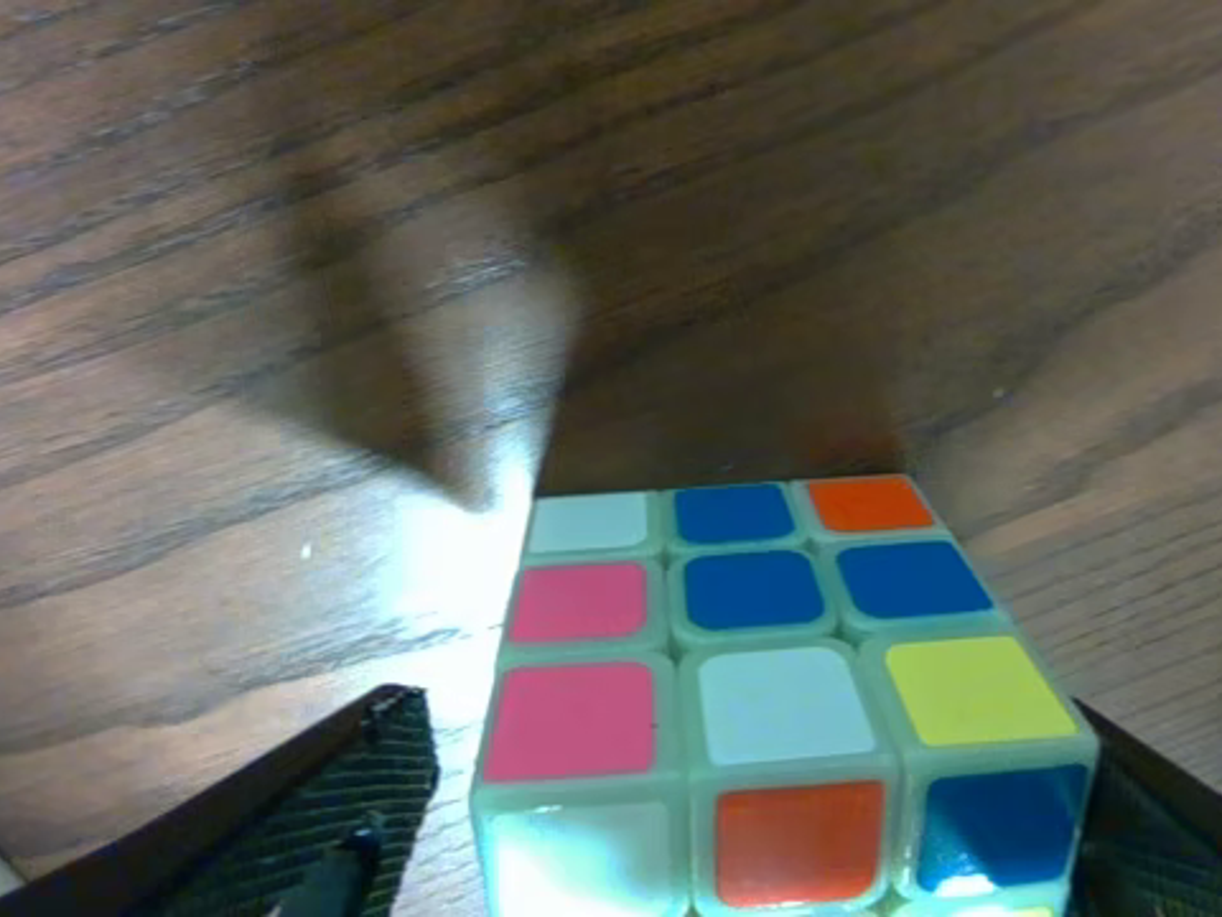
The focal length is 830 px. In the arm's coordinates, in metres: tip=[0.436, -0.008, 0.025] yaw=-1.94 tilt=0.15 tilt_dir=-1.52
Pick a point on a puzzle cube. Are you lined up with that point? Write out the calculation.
Puzzle cube: pixel (793, 762)
Going straight down, the gripper lands at: (718, 758)
Offset right in the image ≈ 0.003 m
Offset up in the image ≈ 0.016 m
Image right, in the arm's axes = (cos(yaw), sin(yaw)) = (cos(-1.94), sin(-1.94)) = (-0.361, -0.933)
Image up, in the arm's axes = (-sin(yaw), cos(yaw)) = (0.933, -0.361)
Move = offset right * image right + offset up * image up = 0.003 * (-0.361, -0.933) + 0.016 * (0.933, -0.361) = (0.014, -0.009) m
Target = tip + move = (0.436, -0.008) + (0.014, -0.009) = (0.450, -0.017) m
Length of the move = sqrt(0.014^2 + (-0.009)^2) = 0.017 m
Lined up (within 0.02 m)? 0.017 < 0.02, so yes
